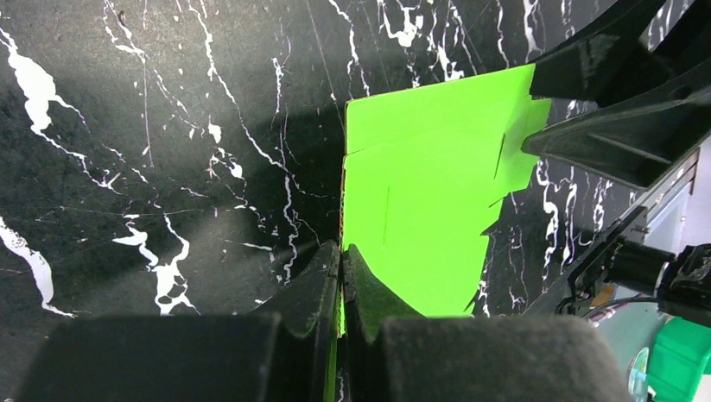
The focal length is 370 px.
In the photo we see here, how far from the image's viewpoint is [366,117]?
0.149 m

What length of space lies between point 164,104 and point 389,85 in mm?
131

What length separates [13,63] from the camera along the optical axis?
0.433 ft

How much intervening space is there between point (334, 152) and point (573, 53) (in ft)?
0.612

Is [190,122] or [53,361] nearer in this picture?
[53,361]

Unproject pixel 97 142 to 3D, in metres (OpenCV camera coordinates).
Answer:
(-0.108, -0.024, 0.152)

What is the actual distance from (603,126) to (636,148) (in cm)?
2.5

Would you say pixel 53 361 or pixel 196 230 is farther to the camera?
pixel 196 230

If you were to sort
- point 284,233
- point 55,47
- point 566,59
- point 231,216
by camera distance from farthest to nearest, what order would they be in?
point 566,59
point 284,233
point 231,216
point 55,47

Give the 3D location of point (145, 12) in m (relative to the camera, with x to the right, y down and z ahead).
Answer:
(-0.087, -0.078, 0.152)

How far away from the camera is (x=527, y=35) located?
0.303m

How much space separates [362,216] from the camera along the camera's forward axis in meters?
0.170

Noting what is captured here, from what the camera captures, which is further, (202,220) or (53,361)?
(202,220)

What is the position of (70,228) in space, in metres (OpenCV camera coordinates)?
(-0.121, 0.012, 0.153)

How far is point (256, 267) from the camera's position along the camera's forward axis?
8.24 inches

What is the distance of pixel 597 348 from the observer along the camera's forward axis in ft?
0.106

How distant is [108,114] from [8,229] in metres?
0.059

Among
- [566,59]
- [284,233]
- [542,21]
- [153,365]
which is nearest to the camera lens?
[153,365]

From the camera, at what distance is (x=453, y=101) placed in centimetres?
19.5

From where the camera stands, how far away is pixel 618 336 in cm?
62.7

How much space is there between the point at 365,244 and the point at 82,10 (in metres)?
0.150

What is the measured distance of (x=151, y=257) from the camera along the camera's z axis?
17.5cm

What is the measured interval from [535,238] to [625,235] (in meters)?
0.227
